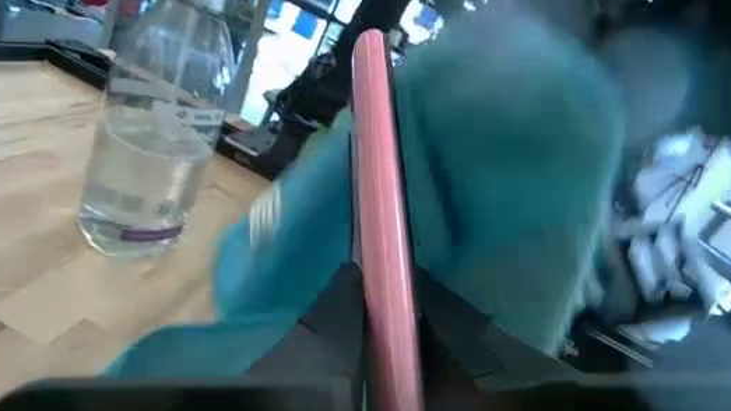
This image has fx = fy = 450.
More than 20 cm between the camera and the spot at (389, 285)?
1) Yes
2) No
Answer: 2
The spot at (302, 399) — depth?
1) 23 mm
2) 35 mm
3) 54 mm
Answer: 2
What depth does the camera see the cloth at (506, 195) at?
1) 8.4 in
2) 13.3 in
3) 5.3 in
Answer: 3
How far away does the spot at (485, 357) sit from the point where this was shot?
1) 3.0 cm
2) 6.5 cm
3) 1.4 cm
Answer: 2
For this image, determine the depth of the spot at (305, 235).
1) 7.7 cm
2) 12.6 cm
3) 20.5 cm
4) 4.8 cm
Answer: 2
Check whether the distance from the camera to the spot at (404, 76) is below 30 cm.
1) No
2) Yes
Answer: 2
